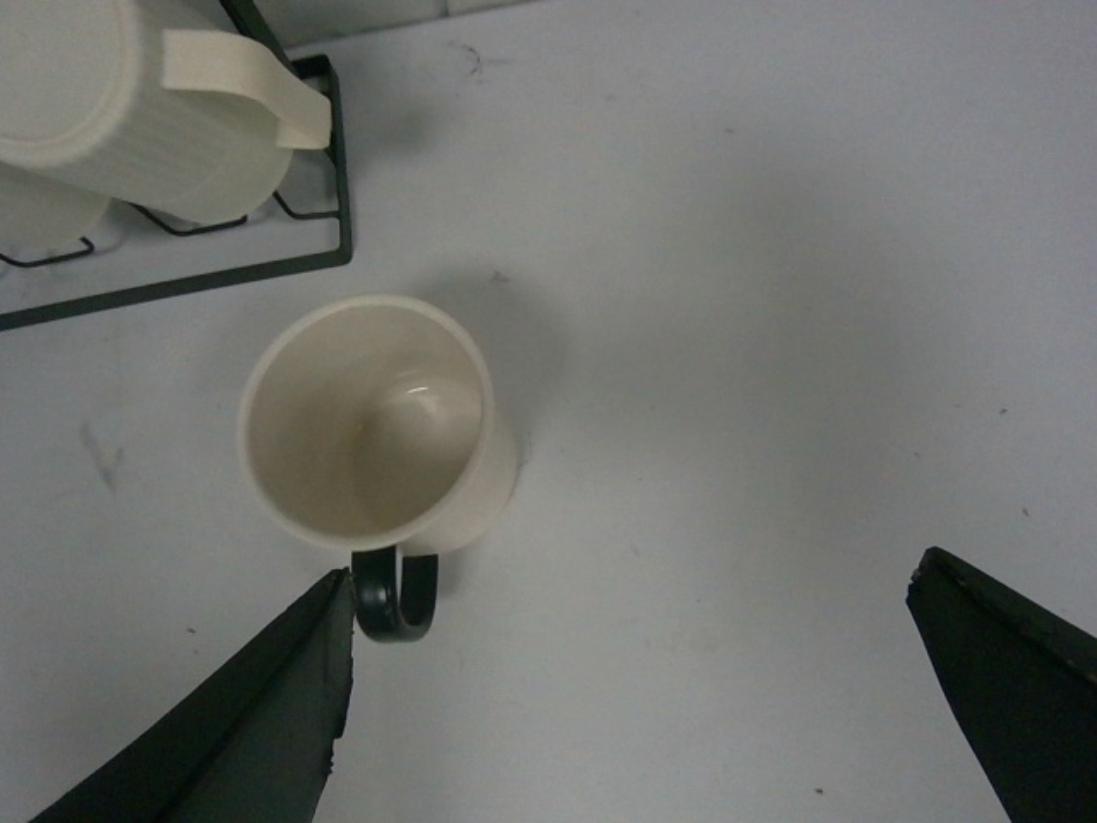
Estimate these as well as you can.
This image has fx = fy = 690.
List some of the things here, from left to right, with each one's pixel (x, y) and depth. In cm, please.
1. white mug: [36, 211]; 25.7 cm
2. white mug: [149, 103]; 21.0 cm
3. white mug: [371, 424]; 32.3 cm

